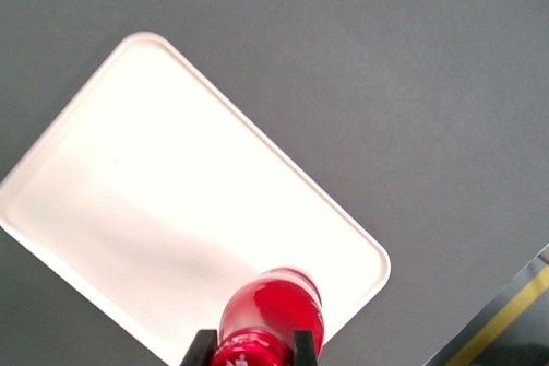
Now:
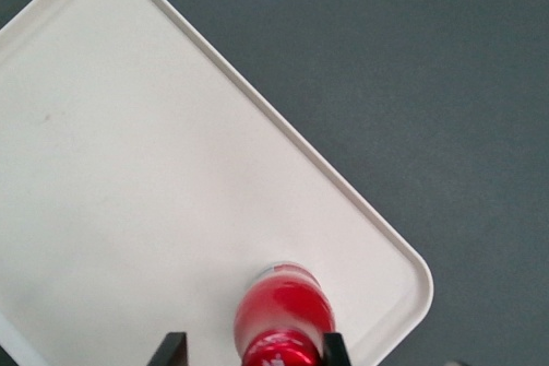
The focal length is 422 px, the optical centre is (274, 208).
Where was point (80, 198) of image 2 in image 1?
[147, 218]
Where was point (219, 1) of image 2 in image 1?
[236, 65]
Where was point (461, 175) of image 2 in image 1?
[412, 190]
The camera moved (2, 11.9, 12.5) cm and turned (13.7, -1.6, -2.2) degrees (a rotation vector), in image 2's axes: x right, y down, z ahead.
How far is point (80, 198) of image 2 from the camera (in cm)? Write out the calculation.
Match in image 1: (147, 218)
Lens distortion: small
With the camera's turn undone = (147, 218) rotated by (-13.7, 1.6, 2.2) degrees = (153, 316)
Shift in y = 316 - 198 = 118 px
Pixels from centre = 316 - 208 = 108 px
Depth = (focal length * move down - pixels from centre * move ahead) / shift = (422 * 11.9 - 108 * 12.5) / 118 = (5021.8 - 1350) / 118 = 3671.8 / 118 = 31.1 cm
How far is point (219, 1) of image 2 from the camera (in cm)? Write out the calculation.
Match in image 1: (236, 65)
Lens distortion: small
With the camera's turn undone = (236, 65) rotated by (-13.7, 1.6, 2.2) degrees = (253, 170)
Shift in y = 170 - 1 = 169 px
Pixels from centre = 170 - 208 = -38 px
Depth = (focal length * move down - pixels from centre * move ahead) / shift = (422 * 11.9 - (-38) * 12.5) / 169 = (5021.8 - (-475)) / 169 = 5496.8 / 169 = 32.5 cm
